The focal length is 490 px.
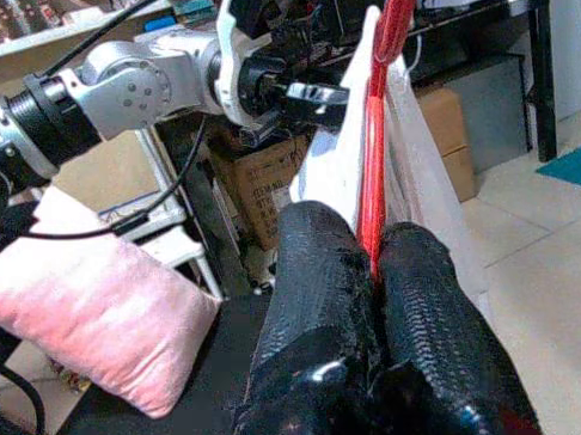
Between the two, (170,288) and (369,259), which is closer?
(369,259)

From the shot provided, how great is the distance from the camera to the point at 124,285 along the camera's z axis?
31.42 inches

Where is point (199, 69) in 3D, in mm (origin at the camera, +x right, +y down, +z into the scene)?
(-69, -112, 363)

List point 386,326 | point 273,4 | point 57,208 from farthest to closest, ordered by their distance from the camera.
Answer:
point 57,208 > point 273,4 > point 386,326

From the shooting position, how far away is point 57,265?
76.1cm

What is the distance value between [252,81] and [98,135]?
119 mm

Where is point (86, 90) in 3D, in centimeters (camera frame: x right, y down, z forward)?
(-13.8, -8.6, 32.9)

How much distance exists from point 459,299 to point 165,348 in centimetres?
78.9

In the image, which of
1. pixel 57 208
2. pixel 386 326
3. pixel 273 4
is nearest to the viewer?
pixel 386 326

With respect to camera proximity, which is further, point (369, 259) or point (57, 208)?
point (57, 208)

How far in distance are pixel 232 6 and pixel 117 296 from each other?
23.47 inches

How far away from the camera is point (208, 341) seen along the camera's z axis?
88.5cm

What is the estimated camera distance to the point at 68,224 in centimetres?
80.7

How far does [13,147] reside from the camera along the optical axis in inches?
13.03

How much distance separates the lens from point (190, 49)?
360mm

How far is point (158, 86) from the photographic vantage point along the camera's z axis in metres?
0.350

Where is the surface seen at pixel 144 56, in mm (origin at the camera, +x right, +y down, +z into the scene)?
(-104, -114, 341)

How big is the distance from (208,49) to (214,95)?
0.110 feet

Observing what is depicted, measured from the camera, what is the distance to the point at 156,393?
786 mm

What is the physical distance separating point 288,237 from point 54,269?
0.767 meters

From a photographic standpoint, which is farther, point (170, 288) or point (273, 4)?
point (170, 288)

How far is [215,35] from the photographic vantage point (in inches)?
14.31

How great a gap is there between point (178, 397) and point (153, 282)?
19.1 centimetres
